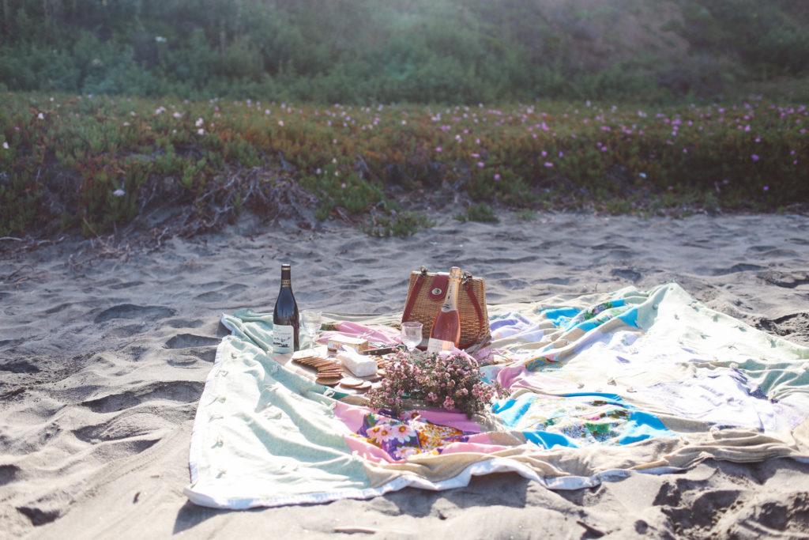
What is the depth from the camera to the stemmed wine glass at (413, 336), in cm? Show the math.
Opposite edges: (411, 321), (411, 351)
Physical size parallel to the image plane ≈ 15.9 cm
Size in pixels = 351 − 321 = 30 px
Focal length ≈ 690 px
Depth = focal length × physical size ÷ size in pixels = 690 × 15.9 ÷ 30 = 365.7 cm
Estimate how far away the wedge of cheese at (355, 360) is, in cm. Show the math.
Opposite edges: (337, 355), (377, 372)
Physical size parallel to the image plane ≈ 22.4 cm
Size in pixels = √((377 − 337)² + (372 − 355)²) = 43 px
Depth = focal length × physical size ÷ size in pixels = 690 × 22.4 ÷ 43 = 359.4 cm
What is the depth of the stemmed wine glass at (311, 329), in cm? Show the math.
Opposite edges: (311, 310), (310, 348)
Physical size parallel to the image plane ≈ 25.6 cm
Size in pixels = √((311 − 310)² + (348 − 310)²) = 38 px
Depth = focal length × physical size ÷ size in pixels = 690 × 25.6 ÷ 38 = 464.8 cm
